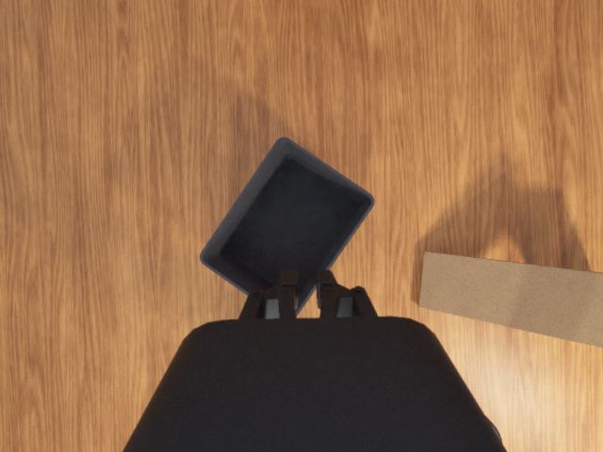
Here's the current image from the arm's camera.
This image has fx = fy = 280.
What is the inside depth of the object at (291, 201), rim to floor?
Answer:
85 mm.
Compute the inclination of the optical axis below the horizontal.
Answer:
87°.
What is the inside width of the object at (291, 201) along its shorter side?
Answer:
119 mm.
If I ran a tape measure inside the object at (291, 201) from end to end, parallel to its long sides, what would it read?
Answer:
159 mm.
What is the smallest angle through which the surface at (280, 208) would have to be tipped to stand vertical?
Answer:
90°.
